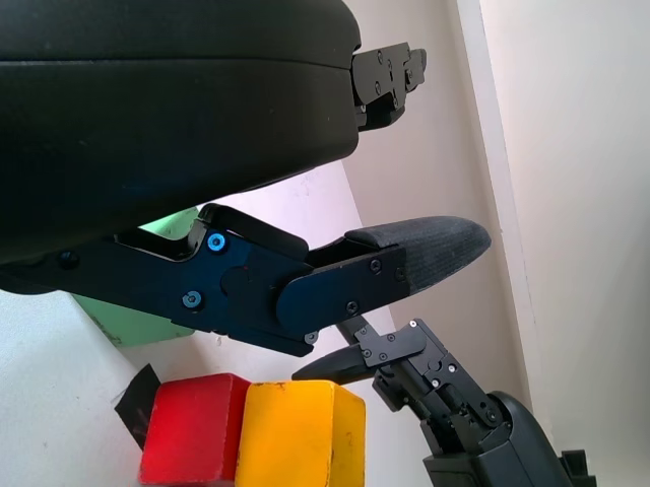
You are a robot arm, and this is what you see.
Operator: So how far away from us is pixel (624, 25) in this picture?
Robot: That's 60.1 cm.
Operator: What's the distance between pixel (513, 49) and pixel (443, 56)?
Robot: That's roughly 14.6 cm.
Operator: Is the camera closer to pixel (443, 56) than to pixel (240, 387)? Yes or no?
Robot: No.
